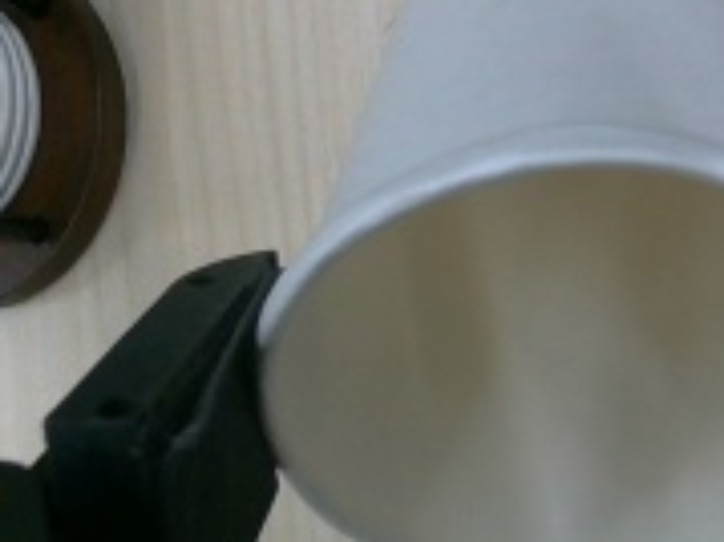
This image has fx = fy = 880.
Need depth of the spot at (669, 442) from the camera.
about 8.9 cm
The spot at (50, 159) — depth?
about 25.8 cm
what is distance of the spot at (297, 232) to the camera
about 23.8 cm
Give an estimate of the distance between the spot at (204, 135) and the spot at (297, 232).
about 4.0 cm
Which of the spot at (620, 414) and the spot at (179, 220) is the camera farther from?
the spot at (179, 220)
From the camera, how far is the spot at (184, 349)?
about 7.4 cm
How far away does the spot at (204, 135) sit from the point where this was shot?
about 25.1 cm
